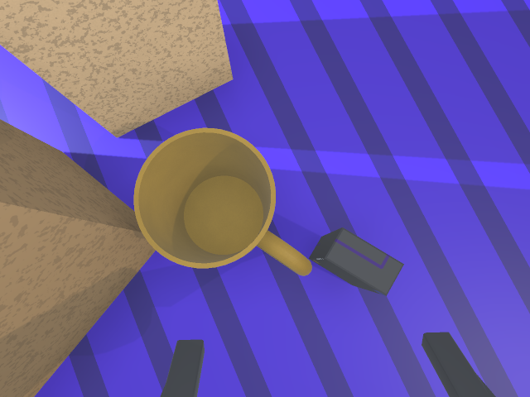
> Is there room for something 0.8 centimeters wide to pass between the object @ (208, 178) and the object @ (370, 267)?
No
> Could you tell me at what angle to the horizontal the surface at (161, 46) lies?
Approx. 90°
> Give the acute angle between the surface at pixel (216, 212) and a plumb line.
Approx. 90°
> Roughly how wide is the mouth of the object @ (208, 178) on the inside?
Approx. 6.7 centimeters
